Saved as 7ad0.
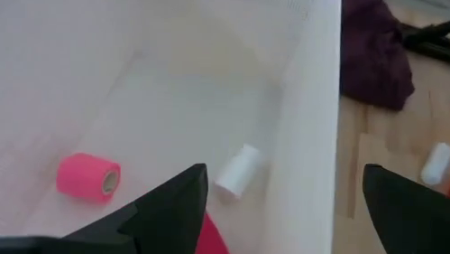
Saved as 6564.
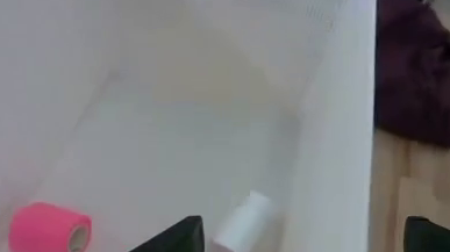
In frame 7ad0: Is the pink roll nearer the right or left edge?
left
